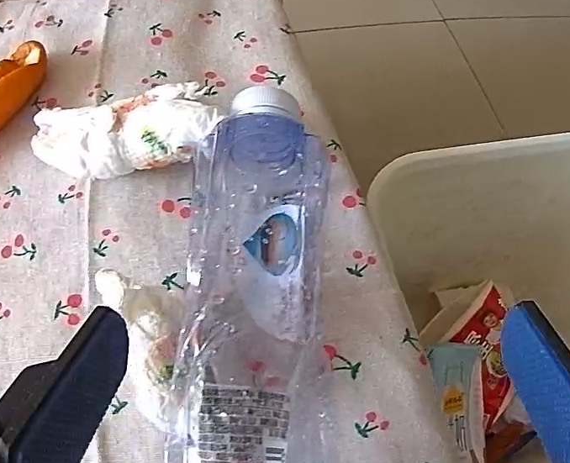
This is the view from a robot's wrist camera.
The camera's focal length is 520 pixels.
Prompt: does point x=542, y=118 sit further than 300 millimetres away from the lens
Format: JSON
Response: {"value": true}

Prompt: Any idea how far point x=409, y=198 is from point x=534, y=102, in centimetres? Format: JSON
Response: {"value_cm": 47.6}

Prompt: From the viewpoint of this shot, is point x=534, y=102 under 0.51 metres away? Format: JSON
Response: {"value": false}

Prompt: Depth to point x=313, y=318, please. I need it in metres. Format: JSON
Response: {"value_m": 0.203}

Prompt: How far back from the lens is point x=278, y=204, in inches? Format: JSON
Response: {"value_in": 8.9}

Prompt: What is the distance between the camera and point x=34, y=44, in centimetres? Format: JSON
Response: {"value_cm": 24.1}

